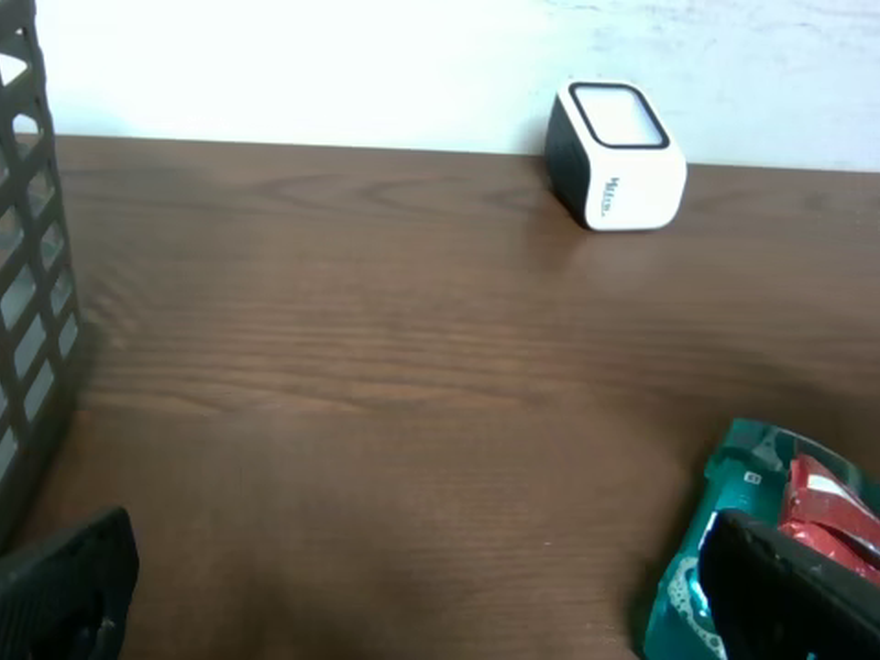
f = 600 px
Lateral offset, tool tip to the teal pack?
right: 0.147 m
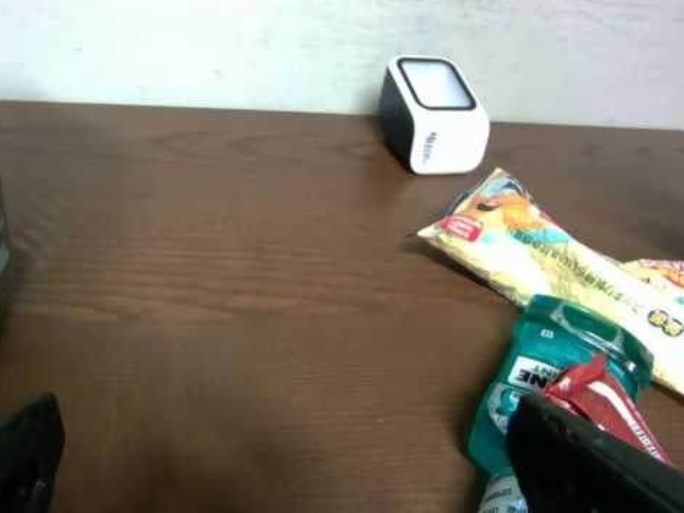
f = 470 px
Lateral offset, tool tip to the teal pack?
right: 0.168 m
